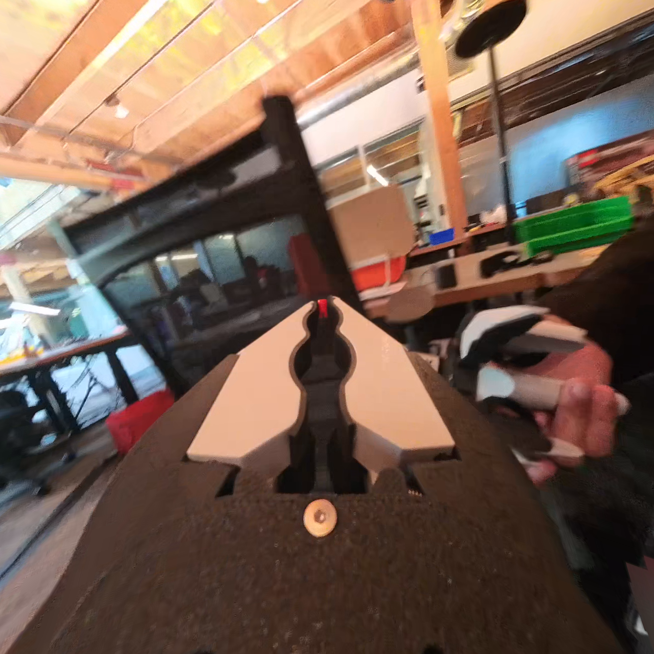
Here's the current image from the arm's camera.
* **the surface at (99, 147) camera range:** 13.3 ft.
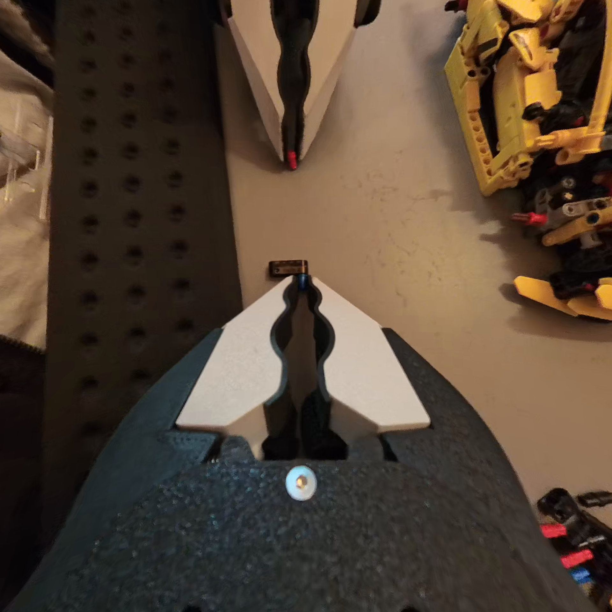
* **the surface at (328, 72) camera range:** 0.4 ft.
